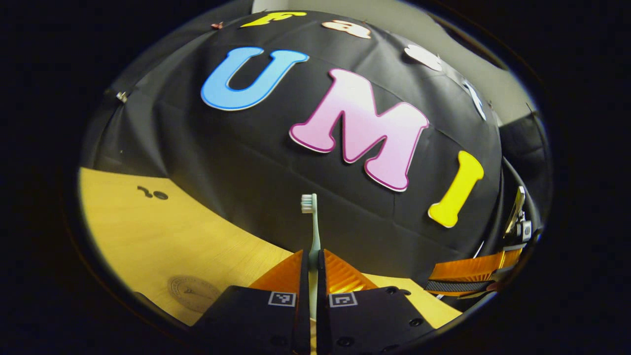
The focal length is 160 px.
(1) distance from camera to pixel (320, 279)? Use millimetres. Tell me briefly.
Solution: It's 84 mm away.
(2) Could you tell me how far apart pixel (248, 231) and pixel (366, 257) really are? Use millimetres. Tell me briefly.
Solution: Roughly 391 mm in a straight line.
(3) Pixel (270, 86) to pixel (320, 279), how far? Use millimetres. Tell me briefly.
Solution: Looks like 483 mm.
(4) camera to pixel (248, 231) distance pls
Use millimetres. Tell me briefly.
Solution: 459 mm.
